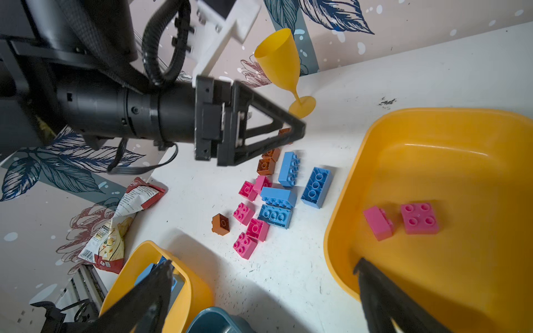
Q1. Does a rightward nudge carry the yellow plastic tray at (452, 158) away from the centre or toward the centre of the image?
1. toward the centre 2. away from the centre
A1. 2

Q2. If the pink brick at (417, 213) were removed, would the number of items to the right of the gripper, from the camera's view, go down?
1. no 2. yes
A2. 2

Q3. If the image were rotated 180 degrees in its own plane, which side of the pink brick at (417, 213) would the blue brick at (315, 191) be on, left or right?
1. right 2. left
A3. 1

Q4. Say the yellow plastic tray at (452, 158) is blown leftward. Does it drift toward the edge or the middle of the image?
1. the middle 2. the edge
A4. 1

